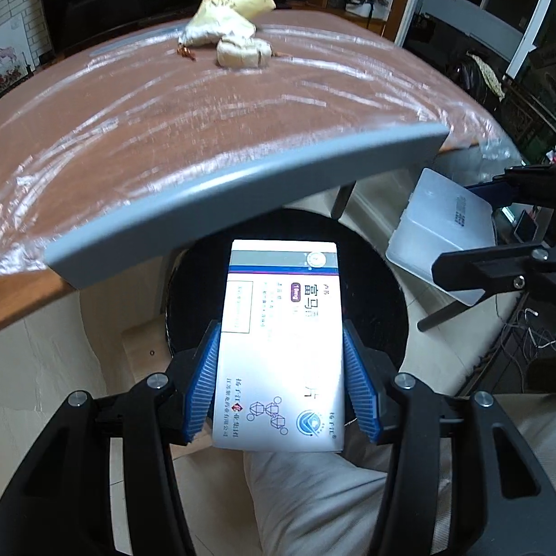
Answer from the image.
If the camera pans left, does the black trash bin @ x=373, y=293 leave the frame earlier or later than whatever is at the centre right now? earlier
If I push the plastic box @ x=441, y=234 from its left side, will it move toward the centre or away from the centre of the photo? away from the centre
